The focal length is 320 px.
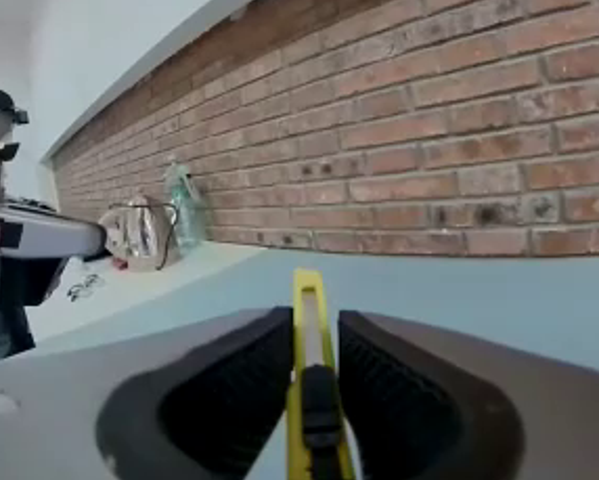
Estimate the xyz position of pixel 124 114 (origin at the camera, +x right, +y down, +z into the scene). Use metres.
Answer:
(-0.845, -0.559, 1.319)

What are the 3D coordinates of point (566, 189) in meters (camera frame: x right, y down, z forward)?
(0.424, -0.057, 0.411)

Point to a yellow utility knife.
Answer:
[306,409]

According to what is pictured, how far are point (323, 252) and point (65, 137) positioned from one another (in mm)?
2265

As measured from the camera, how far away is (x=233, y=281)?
70.3 centimetres

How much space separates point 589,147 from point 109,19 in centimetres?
154.2

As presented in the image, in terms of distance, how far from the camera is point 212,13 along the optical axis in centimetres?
65.0

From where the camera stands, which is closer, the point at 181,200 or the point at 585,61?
the point at 585,61

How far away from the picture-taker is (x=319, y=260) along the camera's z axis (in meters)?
0.729

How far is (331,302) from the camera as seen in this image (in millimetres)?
533

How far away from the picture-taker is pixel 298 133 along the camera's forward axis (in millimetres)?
712

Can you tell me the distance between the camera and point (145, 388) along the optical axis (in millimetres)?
66

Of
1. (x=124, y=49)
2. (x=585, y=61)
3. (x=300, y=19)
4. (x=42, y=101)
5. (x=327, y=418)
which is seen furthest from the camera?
(x=42, y=101)

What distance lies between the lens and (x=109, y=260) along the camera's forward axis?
912 millimetres

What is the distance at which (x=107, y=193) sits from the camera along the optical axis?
1.741m

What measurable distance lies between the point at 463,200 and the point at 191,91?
2.876ft

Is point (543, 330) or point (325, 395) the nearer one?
point (325, 395)

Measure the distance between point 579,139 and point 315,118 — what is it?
1.686 feet
